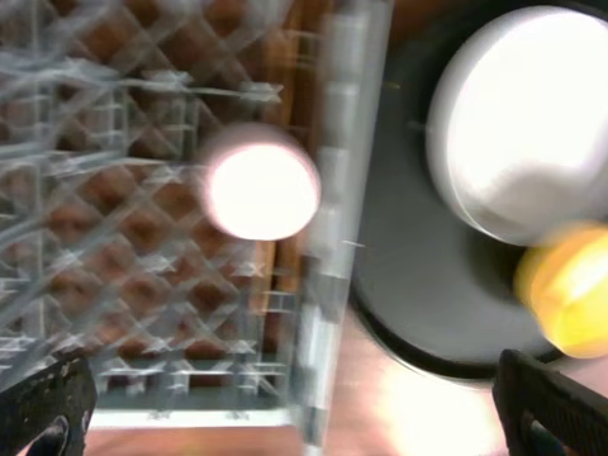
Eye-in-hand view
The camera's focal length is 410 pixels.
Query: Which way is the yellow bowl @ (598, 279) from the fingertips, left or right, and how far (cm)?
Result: 24.7 centimeters right.
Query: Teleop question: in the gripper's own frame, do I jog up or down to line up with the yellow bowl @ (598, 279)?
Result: Down.
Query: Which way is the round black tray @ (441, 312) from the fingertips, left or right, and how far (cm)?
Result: 13.6 centimeters right.
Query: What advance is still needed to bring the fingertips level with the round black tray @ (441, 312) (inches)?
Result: About 9.6 inches.
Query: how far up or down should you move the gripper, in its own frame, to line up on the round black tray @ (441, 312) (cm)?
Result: 17.0 centimeters down.
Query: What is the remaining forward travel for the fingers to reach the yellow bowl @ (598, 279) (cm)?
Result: About 21.1 centimeters.
